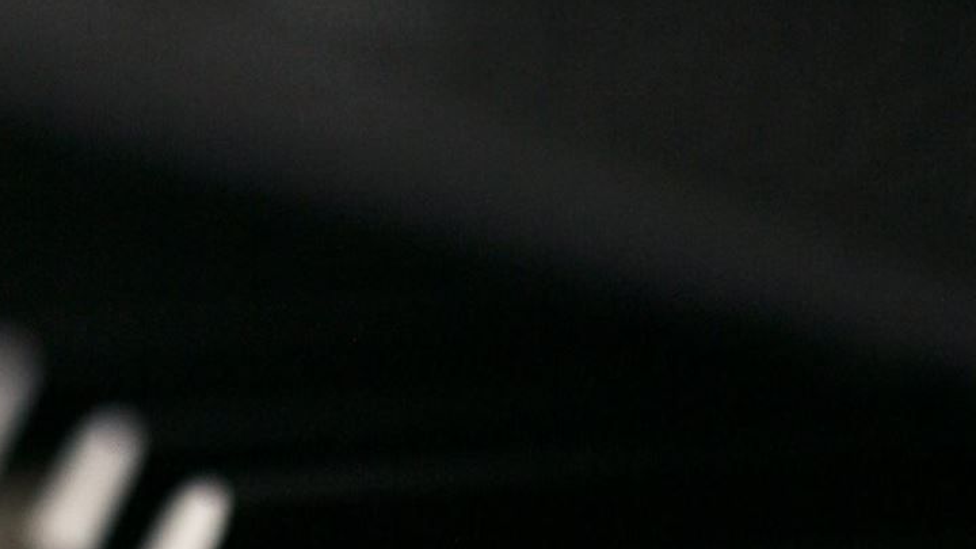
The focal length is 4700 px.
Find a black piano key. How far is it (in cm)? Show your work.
Location: (321, 435)
Opposite edges: (45, 484), (766, 414)
Span in pixels = sqrt((766 - 45)**2 + (484 - 414)**2) = 724 px
True span ~ 8.0 cm
Distance = focal length * true span / span in pixels = 4700 * 8.0 / 724 = 51.9 cm
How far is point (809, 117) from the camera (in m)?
0.571
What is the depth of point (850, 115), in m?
0.563
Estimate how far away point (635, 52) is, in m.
0.613
